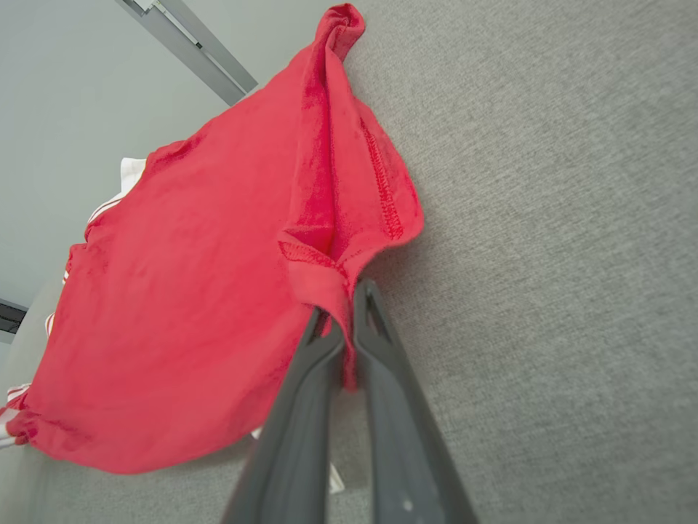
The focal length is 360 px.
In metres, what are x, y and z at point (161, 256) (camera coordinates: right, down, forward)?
(-0.149, -0.004, 0.281)

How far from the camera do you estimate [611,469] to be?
101 millimetres

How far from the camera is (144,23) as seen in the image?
58.3cm

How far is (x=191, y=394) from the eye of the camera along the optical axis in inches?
7.65

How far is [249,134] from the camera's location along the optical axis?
0.946 feet

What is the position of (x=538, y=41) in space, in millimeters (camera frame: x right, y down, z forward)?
(92, -107, 174)

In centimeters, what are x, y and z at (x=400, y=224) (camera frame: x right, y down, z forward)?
(2.2, -1.6, 15.6)

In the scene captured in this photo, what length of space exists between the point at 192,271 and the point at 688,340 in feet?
0.82

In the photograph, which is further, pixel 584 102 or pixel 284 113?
pixel 284 113

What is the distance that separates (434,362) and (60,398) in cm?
29.4

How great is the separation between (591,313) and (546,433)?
4.0 centimetres

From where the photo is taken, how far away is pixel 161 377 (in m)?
0.22

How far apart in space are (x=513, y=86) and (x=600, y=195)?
73 millimetres

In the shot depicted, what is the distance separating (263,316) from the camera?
0.19 meters

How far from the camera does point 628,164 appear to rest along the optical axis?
0.420ft

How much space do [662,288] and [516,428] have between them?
61 mm

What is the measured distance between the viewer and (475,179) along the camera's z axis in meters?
0.16

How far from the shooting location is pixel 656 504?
0.307 feet

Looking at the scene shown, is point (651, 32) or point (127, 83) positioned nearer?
point (651, 32)

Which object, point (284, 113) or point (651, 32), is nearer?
point (651, 32)

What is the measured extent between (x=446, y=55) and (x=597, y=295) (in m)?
0.16

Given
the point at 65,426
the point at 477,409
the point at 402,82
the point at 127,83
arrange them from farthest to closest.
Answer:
the point at 127,83, the point at 65,426, the point at 402,82, the point at 477,409

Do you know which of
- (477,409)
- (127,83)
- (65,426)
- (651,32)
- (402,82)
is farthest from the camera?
(127,83)
